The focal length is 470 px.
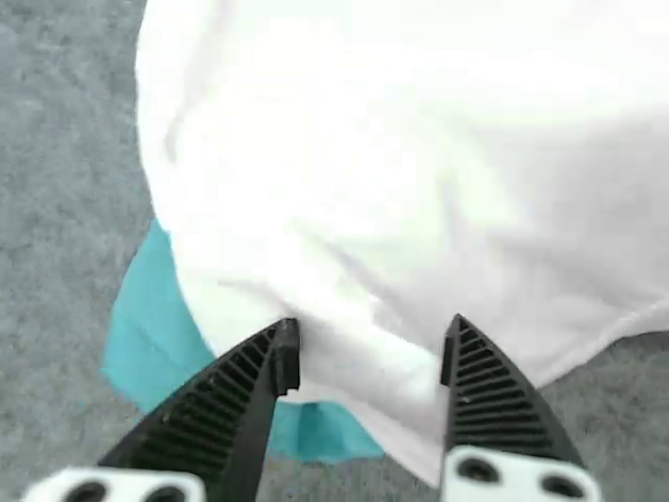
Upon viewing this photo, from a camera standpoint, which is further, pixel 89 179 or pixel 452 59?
pixel 89 179

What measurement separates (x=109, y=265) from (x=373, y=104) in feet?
0.386

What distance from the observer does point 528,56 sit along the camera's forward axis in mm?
147

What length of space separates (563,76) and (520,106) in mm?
15

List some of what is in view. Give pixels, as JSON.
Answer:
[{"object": "teal shirt", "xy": [147, 325]}]

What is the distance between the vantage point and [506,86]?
0.480ft

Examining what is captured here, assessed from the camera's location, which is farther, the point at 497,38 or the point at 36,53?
the point at 36,53

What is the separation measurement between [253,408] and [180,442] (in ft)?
0.054

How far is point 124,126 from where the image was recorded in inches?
7.09

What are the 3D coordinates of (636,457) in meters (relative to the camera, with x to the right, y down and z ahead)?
(0.124, 0.083, 0.187)

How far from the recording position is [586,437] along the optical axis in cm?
18.7

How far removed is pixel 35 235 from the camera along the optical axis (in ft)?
0.611

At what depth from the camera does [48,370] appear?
0.632ft

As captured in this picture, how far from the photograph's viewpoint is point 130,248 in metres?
0.185

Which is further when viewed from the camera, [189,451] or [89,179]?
[89,179]

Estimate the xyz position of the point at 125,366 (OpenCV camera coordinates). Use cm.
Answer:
(-6.6, 4.0, 16.0)

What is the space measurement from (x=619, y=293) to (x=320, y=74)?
118 mm

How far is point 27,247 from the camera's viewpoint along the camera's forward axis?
187 millimetres
